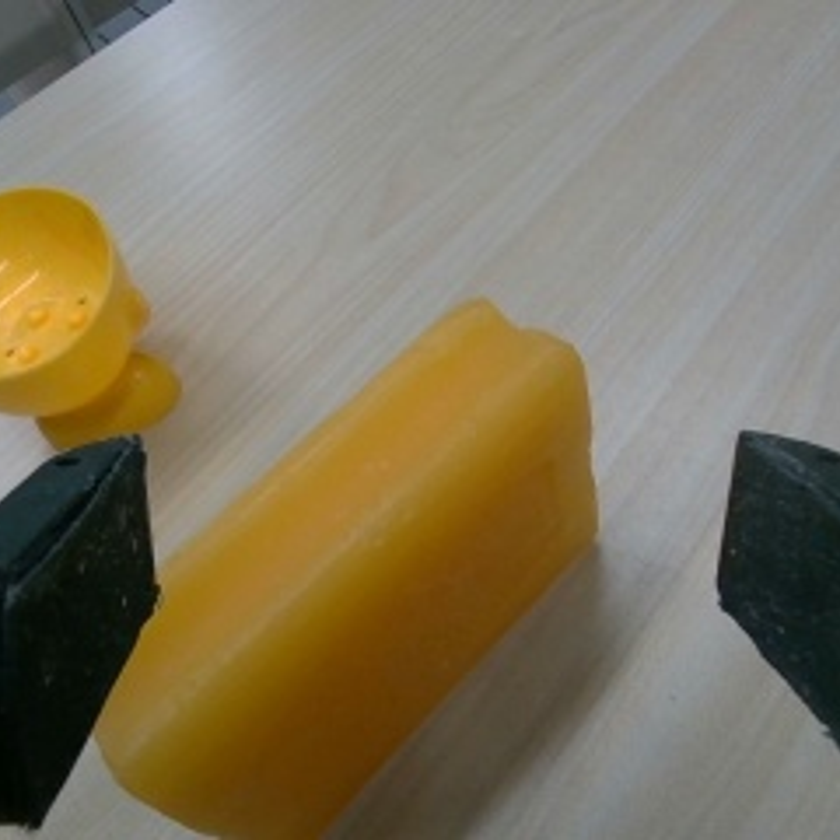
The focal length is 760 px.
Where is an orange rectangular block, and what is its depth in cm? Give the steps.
Location: (348, 586)
Endpoints: (149, 799), (571, 346)
Span in pixels = sqrt((571 - 149)**2 + (799 - 346)**2) = 619 px
Physical span ~ 10.8 cm
Depth = focal length * physical span / span in pixels = 760 * 10.8 / 619 = 13.3 cm
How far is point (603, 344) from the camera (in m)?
0.231
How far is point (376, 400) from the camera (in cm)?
15.0
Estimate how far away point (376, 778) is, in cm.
16.5
